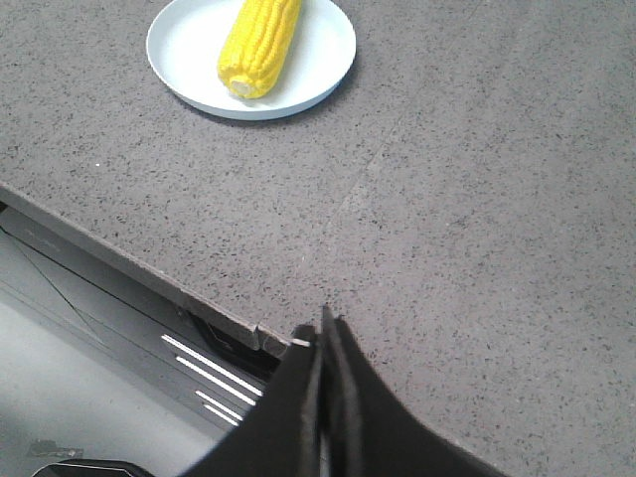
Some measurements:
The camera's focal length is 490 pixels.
**Report the depth value at the point at x=570, y=284. Measure in mm. Digits only.**
340

**If you measured straight from the point at x=570, y=284 to the point at x=556, y=66 with a ruler, what would you get? Measure in mm. Digits only.**
239

**Find which of the point at x=206, y=289 and the point at x=142, y=100 lies farther from the camera.**
point at x=142, y=100

**Checking: how far is the point at x=142, y=100 from the point at x=328, y=182? Measure in mm. Digits only.**
177

